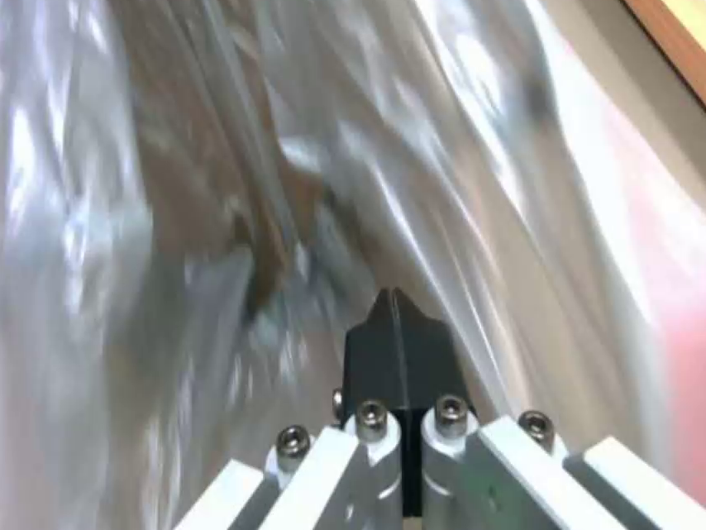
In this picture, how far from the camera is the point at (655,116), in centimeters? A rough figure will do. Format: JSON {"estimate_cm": 24}
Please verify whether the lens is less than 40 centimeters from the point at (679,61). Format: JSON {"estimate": true}
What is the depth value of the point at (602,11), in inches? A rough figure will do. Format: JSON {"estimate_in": 11}
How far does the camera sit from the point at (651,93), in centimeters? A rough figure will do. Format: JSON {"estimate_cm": 24}
